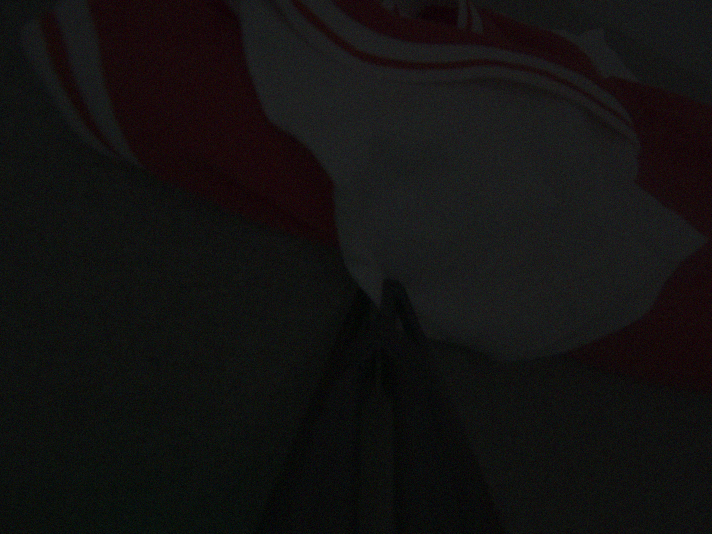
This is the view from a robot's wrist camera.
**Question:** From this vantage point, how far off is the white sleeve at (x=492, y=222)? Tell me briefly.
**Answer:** Estimated at 11 cm.

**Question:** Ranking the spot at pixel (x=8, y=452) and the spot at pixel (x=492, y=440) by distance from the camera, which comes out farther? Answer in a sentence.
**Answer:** The farther one is the spot at pixel (x=492, y=440).

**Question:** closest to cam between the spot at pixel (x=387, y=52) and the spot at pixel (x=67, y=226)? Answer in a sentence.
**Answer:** The spot at pixel (x=67, y=226) is nearer the lens.

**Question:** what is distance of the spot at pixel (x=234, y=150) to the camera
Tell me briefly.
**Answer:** Depth: 9 cm.

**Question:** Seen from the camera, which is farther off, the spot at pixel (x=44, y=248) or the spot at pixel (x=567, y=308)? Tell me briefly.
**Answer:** The spot at pixel (x=567, y=308), I'd say.

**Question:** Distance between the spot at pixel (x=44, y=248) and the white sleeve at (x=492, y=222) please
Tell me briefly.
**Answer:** Roughly 12 cm in a straight line.

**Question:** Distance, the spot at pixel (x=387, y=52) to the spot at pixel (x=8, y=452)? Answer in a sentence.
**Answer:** It's about 14 cm.

